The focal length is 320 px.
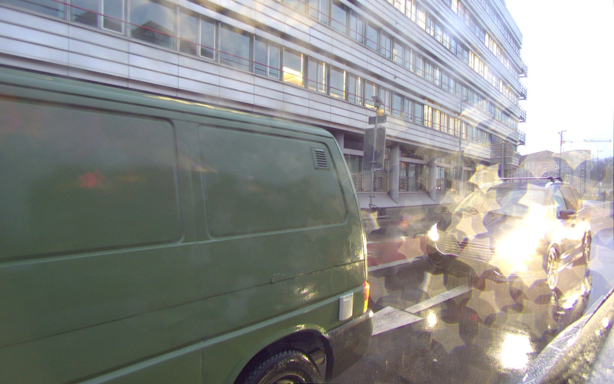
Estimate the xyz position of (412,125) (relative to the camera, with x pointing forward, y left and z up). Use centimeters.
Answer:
(2137, -734, 408)

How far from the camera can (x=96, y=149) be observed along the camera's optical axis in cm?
123

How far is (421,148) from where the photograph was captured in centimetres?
2524

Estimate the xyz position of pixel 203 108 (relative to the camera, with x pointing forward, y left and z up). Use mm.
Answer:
(1537, 481, 371)

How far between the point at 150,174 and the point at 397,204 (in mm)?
20861

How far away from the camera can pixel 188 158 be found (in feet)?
4.16

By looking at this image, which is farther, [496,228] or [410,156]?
[410,156]

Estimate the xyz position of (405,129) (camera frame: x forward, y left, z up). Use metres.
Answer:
(20.86, -6.77, 3.70)

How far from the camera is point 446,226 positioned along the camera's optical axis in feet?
17.9

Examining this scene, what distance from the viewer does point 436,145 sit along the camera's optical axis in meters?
24.4

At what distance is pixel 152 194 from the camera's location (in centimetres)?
131

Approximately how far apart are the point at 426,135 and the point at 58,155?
24.1m

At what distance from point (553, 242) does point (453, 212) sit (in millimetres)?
1579

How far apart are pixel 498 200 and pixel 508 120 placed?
127ft

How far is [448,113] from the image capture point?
85.4 ft

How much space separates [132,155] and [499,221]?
18.1ft

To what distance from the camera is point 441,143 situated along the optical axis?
24653mm

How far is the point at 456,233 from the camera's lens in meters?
5.16

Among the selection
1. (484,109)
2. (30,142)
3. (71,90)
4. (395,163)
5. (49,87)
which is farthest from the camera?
(484,109)

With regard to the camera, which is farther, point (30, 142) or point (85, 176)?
point (85, 176)

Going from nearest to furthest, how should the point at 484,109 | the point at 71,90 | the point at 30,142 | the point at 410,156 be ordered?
1. the point at 30,142
2. the point at 71,90
3. the point at 410,156
4. the point at 484,109

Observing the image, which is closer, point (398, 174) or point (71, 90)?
point (71, 90)

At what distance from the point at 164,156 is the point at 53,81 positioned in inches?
17.6
